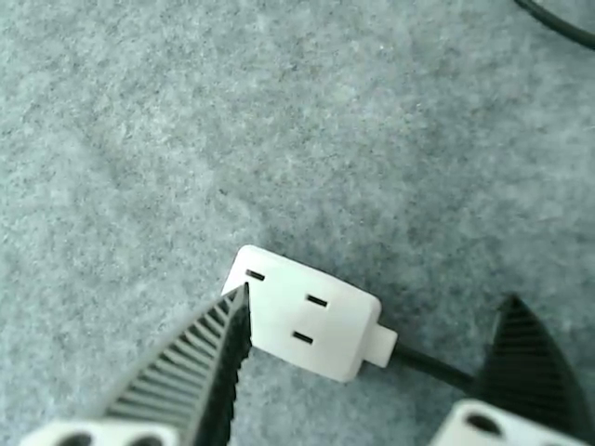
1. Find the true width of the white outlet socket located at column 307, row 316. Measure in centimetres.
About 2.9 cm.
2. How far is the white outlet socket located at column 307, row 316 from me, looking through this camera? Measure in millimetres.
About 129 mm.
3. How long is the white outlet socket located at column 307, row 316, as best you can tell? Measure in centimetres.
About 5.7 cm.
